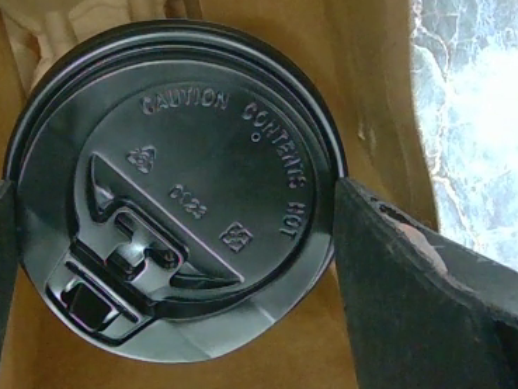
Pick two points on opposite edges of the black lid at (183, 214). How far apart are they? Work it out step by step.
Real size ≈ 8.4 cm
Edge pixels: (147, 22), (210, 358)
Apparent size = sqrt((210 - 147)^2 + (358 - 22)^2) = 342 px
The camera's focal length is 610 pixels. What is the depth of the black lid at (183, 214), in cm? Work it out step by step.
Distance from the camera = focal length * real size / apparent size = 610 * 8.4 / 342 = 15.0 cm
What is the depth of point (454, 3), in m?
0.30
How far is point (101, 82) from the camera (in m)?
0.14
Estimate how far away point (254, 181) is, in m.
0.14
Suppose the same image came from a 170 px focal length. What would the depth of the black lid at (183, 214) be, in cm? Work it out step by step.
Distance from the camera = focal length * real size / apparent size = 170 * 8.4 / 342 = 4.2 cm
